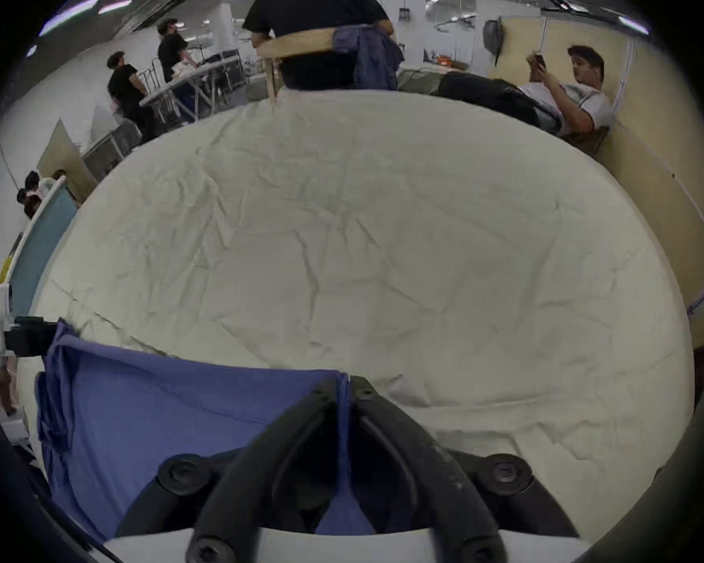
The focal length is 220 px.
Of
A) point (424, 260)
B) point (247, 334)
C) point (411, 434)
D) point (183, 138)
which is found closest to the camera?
point (411, 434)

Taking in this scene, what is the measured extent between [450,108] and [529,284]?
20.72 inches

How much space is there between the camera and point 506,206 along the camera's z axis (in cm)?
21.3

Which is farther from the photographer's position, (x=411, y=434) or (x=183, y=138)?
(x=183, y=138)

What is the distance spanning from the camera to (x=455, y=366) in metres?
0.133

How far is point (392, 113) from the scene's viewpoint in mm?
370

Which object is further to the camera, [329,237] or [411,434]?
[329,237]

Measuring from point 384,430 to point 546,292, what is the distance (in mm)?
194

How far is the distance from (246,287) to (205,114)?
15.220 feet

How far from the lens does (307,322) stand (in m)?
0.153

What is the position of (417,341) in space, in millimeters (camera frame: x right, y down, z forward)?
(44, 41, 143)

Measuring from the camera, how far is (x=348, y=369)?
136 millimetres

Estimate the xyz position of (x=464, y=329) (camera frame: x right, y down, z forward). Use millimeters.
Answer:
(80, 34, 145)

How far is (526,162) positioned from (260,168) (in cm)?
44.0

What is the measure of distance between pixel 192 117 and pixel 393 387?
4.793 metres

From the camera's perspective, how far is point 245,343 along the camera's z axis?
0.146 metres

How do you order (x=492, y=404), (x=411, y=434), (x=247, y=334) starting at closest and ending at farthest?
(x=411, y=434) → (x=492, y=404) → (x=247, y=334)

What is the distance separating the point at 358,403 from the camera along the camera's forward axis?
7.7 centimetres

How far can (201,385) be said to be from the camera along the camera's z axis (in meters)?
0.124

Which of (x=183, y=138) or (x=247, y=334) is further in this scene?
(x=183, y=138)

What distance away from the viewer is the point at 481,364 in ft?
0.433

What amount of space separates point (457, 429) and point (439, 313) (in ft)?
0.268

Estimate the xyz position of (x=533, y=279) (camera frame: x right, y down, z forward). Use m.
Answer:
(0.167, -0.002, 0.163)
